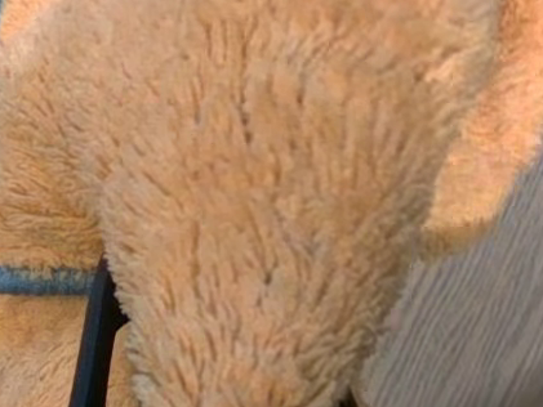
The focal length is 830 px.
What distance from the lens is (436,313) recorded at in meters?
0.498

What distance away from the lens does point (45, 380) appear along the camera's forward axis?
0.137 meters

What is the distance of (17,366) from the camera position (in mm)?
142

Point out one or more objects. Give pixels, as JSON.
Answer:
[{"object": "cloth", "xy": [276, 99]}]

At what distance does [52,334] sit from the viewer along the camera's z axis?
142mm

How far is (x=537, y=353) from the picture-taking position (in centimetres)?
51.3
